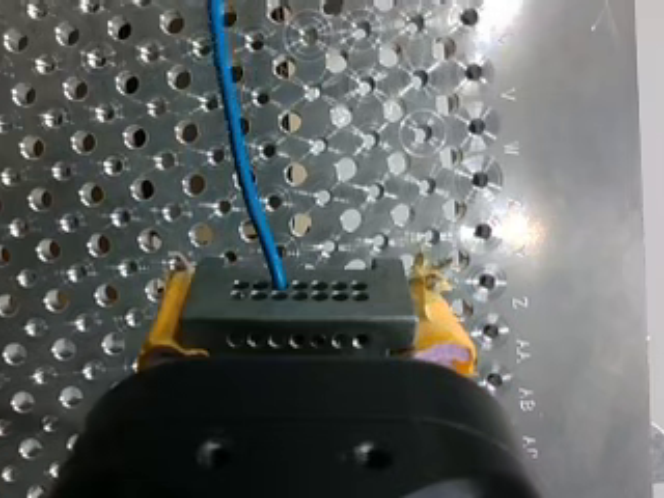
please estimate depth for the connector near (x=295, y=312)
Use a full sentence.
From where the picture was taken, the connector near (x=295, y=312) is about 11.0 cm away.
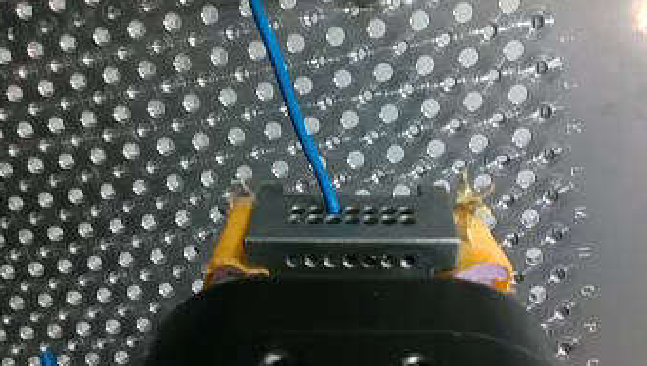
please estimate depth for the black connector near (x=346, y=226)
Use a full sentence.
From where the picture was taken, the black connector near (x=346, y=226) is about 11.7 cm away.
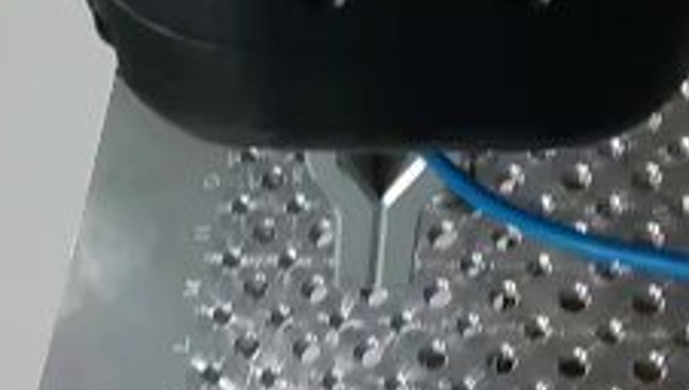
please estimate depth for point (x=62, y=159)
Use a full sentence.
From where the picture was taken, point (x=62, y=159) is about 126.5 cm away.
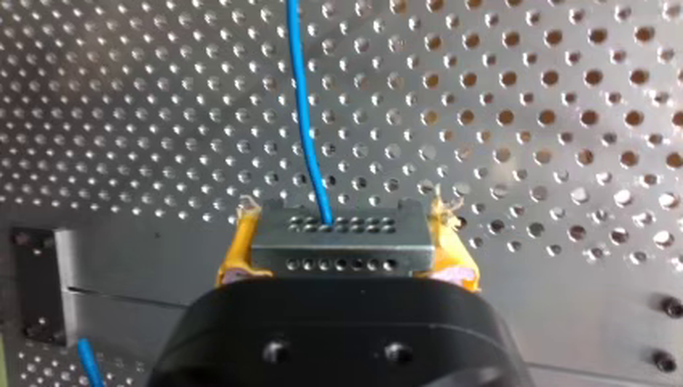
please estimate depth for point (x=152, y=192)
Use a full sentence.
From where the picture was taken, point (x=152, y=192) is about 34.5 cm away.
